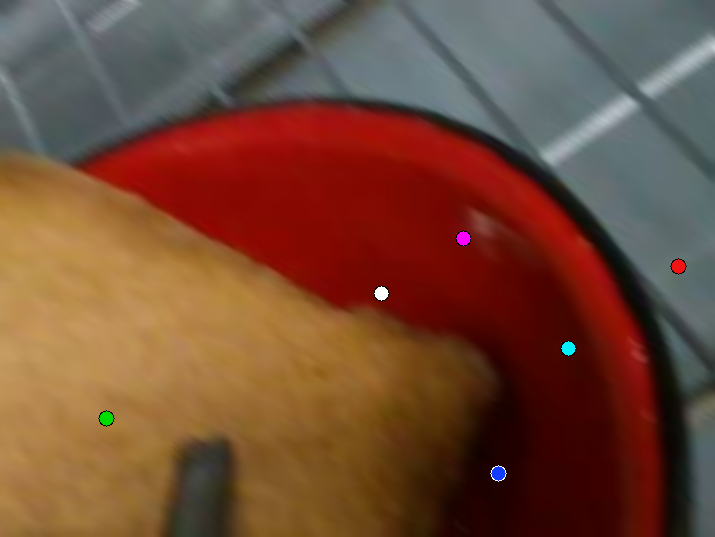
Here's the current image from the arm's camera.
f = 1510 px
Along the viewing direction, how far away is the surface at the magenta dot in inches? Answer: 9.6
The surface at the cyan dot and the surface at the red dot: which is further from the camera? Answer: surface at the red dot
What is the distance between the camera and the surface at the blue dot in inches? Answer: 9.7
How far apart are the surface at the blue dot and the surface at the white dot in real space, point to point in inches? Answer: 1.5
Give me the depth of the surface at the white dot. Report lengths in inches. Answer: 10.3
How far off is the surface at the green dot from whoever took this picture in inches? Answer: 9.5
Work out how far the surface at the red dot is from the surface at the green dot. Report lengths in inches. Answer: 5.3
